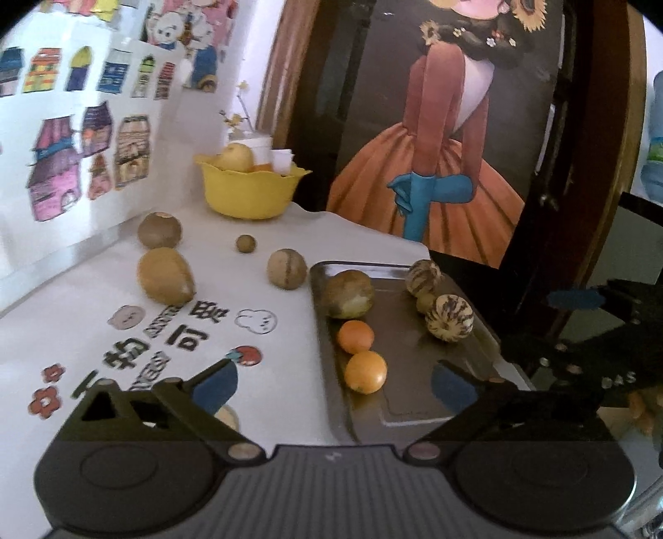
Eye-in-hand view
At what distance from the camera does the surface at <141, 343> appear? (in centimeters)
Its depth is about 22.8 cm.
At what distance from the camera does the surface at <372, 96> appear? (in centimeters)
72.6 cm from the camera.
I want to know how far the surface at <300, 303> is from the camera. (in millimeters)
I'd say 346 mm.
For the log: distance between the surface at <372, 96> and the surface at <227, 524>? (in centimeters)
Somewhere around 90.2 cm.
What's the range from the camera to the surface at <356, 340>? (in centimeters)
I'd say 27.6 cm.
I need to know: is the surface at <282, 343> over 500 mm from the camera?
No.
